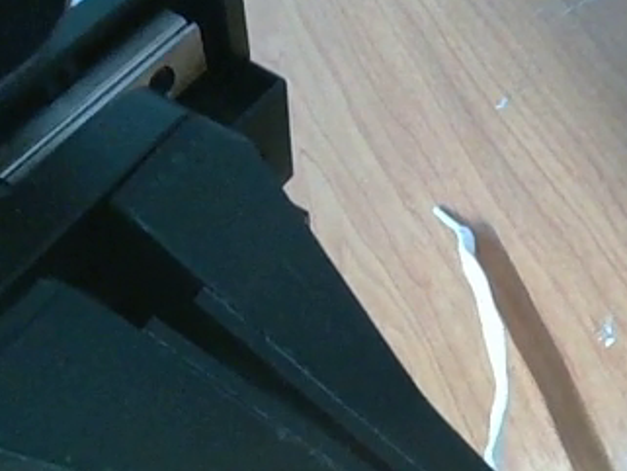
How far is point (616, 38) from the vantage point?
0.21 m

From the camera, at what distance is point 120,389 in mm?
85

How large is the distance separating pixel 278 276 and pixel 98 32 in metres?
0.05

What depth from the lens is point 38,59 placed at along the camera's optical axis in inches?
4.24

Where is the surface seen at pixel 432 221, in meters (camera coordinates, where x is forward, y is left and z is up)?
(0.264, -0.041, 0.005)

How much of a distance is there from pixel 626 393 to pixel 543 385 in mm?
27

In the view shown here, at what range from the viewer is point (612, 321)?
0.618 feet

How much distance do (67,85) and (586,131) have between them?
14.9 cm

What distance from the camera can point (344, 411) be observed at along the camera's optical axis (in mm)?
92

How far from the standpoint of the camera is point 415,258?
0.27m

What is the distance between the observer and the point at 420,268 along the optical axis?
262 millimetres

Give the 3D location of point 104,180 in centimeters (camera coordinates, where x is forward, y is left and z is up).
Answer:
(9.9, 2.5, 0.6)

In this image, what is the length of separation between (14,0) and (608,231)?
0.507 feet

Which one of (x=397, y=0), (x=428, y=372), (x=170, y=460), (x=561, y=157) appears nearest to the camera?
(x=170, y=460)

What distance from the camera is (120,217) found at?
0.326 ft

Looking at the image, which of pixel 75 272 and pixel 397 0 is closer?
pixel 75 272

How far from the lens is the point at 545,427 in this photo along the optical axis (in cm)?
19.8

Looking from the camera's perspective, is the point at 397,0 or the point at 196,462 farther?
the point at 397,0

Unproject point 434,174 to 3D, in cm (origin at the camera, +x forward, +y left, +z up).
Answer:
(26.9, -4.3, 2.1)

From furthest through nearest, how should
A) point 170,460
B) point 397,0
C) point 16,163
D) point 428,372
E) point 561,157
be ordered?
1. point 397,0
2. point 428,372
3. point 561,157
4. point 16,163
5. point 170,460

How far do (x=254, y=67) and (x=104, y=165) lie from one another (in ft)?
0.14

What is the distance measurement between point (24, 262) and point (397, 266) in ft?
0.63

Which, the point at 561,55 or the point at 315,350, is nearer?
the point at 315,350
